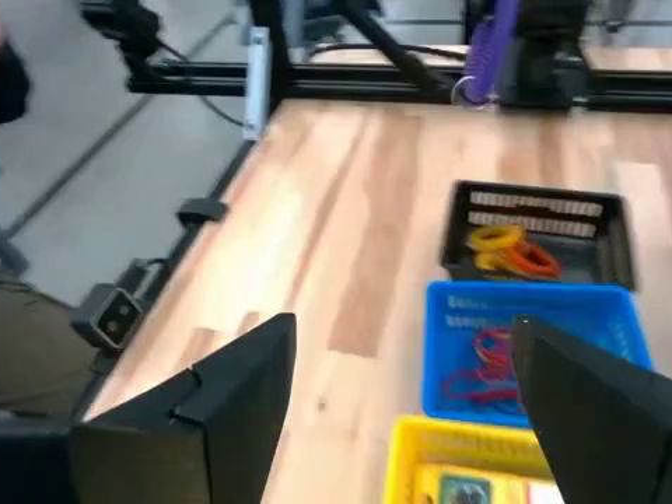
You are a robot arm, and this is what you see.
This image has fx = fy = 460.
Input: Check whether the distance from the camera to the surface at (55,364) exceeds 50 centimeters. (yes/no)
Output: yes
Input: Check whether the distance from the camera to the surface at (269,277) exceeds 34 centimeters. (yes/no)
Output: yes
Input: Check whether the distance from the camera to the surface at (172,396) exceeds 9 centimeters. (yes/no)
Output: no
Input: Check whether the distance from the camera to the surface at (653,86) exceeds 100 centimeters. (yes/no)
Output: no
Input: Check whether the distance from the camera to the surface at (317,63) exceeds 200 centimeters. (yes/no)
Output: no
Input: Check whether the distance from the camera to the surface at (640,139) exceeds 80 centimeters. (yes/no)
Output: no
